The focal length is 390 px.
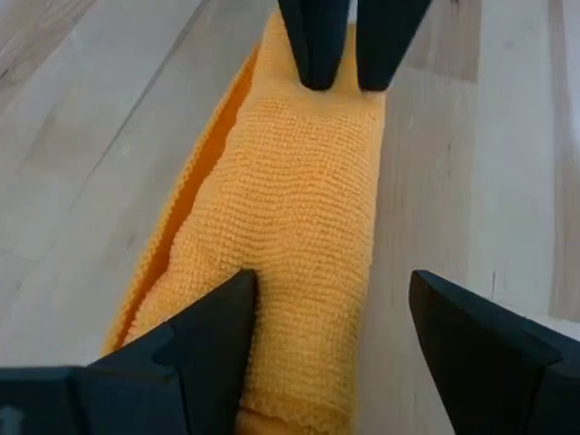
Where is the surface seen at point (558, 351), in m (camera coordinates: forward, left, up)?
(0.061, -0.043, -0.021)

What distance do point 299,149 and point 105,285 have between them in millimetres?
67

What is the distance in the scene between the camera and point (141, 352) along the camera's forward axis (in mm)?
63

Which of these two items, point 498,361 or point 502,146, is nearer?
point 498,361

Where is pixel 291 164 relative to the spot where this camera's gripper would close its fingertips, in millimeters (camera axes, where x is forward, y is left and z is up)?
(5, 11, 36)

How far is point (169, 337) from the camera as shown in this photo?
0.068 meters

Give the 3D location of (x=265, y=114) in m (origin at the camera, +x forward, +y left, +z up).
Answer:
(0.123, 0.008, 0.032)

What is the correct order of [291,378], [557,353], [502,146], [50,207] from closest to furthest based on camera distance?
[557,353] < [291,378] < [50,207] < [502,146]

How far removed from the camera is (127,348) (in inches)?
2.54

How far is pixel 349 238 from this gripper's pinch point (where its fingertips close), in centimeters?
1.6

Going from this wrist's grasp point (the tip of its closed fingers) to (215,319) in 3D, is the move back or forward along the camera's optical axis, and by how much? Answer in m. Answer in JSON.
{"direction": "back", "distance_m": 0.033}

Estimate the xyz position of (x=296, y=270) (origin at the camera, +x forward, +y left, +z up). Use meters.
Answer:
(0.101, -0.002, -0.014)

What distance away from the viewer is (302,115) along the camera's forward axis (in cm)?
12.2

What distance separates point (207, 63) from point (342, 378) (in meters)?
0.117

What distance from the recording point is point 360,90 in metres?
0.125

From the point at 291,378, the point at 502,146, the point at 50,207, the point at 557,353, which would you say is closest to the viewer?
the point at 557,353

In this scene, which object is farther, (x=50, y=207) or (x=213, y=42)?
(x=213, y=42)

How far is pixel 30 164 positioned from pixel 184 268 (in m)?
0.064

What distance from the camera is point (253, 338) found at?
0.317 feet

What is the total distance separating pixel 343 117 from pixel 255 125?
0.090 ft

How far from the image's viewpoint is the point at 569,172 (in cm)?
13.5

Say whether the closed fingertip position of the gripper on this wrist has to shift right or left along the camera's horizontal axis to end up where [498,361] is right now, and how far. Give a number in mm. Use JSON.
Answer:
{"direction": "right", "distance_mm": 25}

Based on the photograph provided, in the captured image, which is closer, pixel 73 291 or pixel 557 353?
pixel 557 353

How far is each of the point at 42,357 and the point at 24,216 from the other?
42 mm

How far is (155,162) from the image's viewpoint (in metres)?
0.126

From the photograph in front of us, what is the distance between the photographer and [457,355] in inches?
3.14

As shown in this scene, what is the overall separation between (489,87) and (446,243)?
71 mm
